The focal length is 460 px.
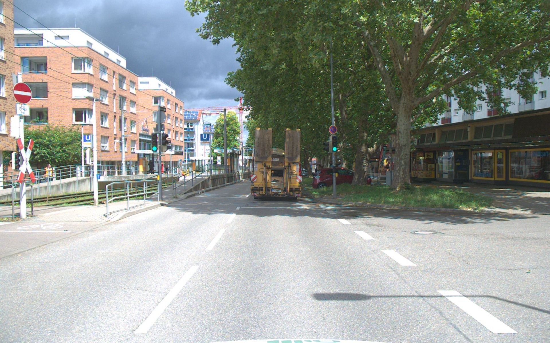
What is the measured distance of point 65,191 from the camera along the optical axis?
30988 millimetres

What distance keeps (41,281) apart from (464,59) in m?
18.0

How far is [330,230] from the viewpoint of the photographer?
11933mm

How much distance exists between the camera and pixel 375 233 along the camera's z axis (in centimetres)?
1142

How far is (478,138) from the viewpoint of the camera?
99.6 ft

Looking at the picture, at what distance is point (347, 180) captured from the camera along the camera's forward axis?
30823mm

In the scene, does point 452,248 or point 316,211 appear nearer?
point 452,248

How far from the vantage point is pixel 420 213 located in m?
16.1

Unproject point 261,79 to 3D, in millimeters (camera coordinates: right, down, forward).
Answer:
(-1038, -5012, 27283)

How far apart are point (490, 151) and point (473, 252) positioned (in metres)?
21.0

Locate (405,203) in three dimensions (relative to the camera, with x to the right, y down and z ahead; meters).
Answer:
(5.16, 1.37, 18.89)

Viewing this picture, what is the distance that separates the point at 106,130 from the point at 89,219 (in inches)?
1863

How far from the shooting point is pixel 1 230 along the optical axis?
37.1ft

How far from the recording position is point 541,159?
26.8 meters

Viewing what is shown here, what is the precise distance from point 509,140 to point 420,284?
71.9ft

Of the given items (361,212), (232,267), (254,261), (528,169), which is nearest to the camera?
(232,267)

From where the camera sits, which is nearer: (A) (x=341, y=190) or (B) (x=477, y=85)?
(B) (x=477, y=85)

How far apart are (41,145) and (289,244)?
1470 inches

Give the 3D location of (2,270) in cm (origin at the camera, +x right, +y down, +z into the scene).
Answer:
(-419, 147, 701)

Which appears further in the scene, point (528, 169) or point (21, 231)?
point (528, 169)

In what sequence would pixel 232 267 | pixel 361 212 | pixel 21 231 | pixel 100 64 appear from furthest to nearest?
pixel 100 64, pixel 361 212, pixel 21 231, pixel 232 267

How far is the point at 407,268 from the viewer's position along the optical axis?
7251 millimetres

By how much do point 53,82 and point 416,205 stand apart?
4756 cm
